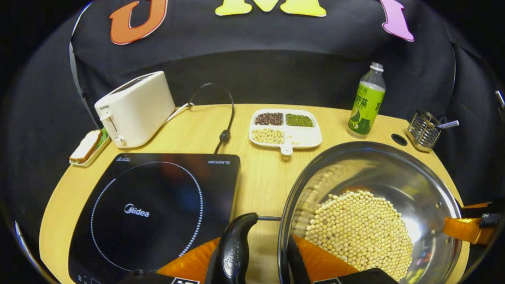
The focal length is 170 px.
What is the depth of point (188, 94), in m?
0.52
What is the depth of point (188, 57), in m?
0.41
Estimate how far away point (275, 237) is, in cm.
21.1
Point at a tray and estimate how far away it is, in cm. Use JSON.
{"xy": [301, 137], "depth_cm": 34.7}
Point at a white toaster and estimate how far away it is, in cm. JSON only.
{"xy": [136, 108], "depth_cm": 29.2}
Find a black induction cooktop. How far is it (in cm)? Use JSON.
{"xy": [158, 207], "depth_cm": 18.7}
